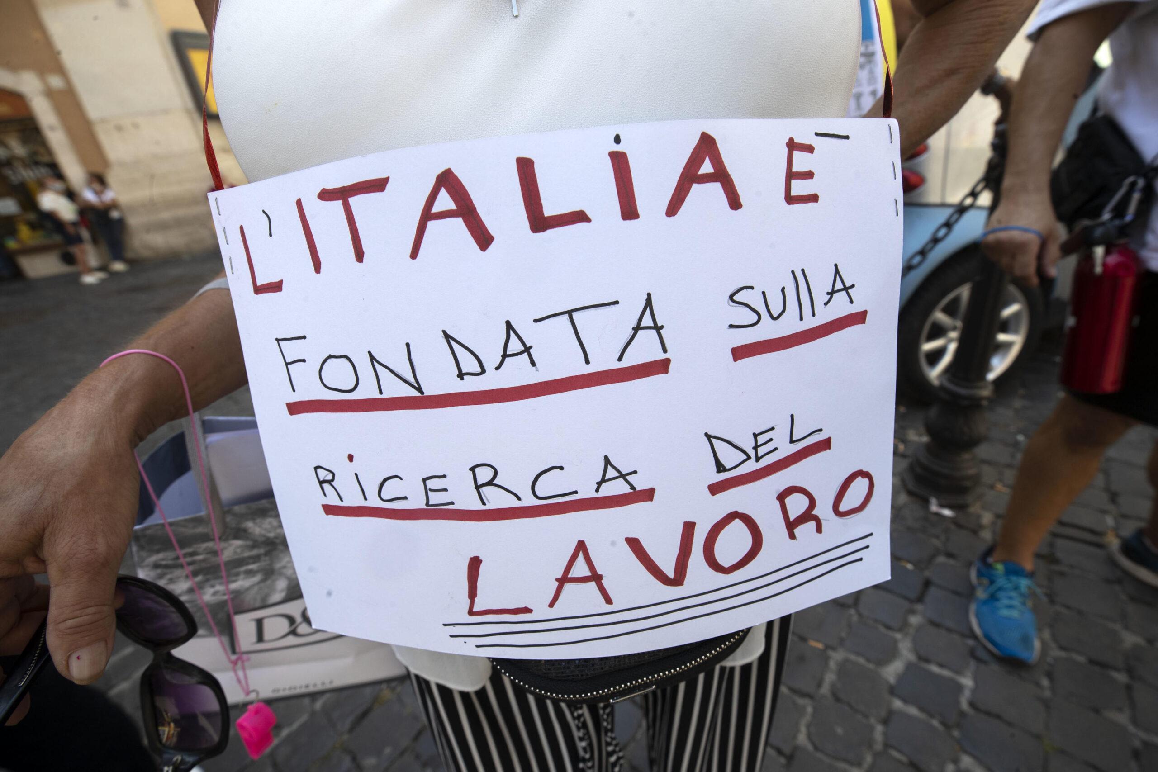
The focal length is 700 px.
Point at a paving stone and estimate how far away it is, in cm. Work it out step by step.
Position in the image: (1009, 698)
Edges: (974, 675), (1045, 722)
Size in pixels = sqrt((1045 - 974)**2 + (722 - 675)**2) = 85 px
Real size ~ 13.3 cm
Distance = focal length * real size / size in pixels = 700 * 13.3 / 85 = 109.5 cm
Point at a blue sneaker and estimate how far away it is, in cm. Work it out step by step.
Position in the image: (1004, 609)
Edges: (987, 550), (1020, 661)
Size in pixels = sqrt((1020 - 987)**2 + (661 - 550)**2) = 116 px
Real size ~ 19.6 cm
Distance = focal length * real size / size in pixels = 700 * 19.6 / 116 = 118.3 cm
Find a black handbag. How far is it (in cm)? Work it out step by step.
Position in the image: (616, 671)
Edges: (514, 683), (741, 641)
Size in pixels = sqrt((741 - 514)**2 + (683 - 641)**2) = 231 px
Real size ~ 18.7 cm
Distance = focal length * real size / size in pixels = 700 * 18.7 / 231 = 56.7 cm
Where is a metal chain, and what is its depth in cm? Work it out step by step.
Position in the image: (965, 201)
Edges: (902, 277), (1004, 127)
Size in pixels = sqrt((1004 - 902)**2 + (277 - 127)**2) = 181 px
Real size ~ 31.8 cm
Distance = focal length * real size / size in pixels = 700 * 31.8 / 181 = 123.0 cm
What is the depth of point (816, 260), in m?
0.494
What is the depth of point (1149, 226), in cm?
95.3
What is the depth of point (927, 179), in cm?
161.4
